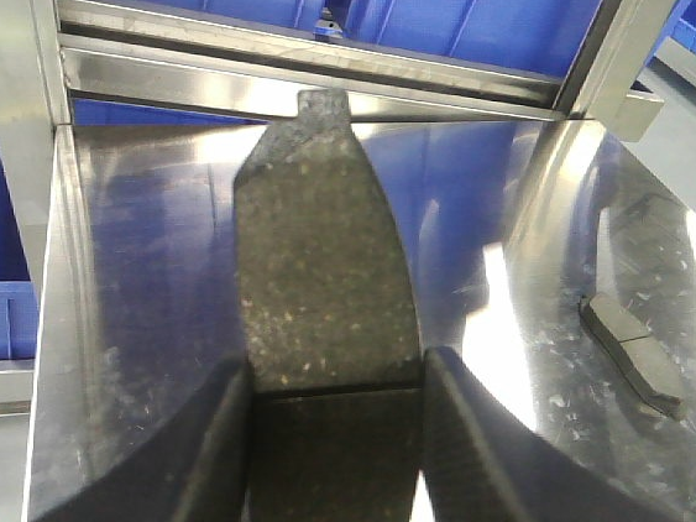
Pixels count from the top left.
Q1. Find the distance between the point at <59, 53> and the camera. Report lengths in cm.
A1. It's 51.2 cm away.

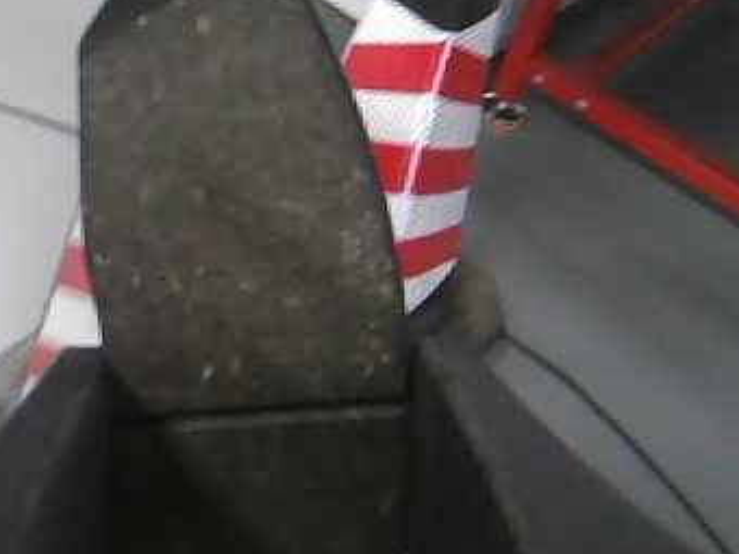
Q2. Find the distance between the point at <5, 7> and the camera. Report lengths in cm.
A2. It's 177.6 cm away.

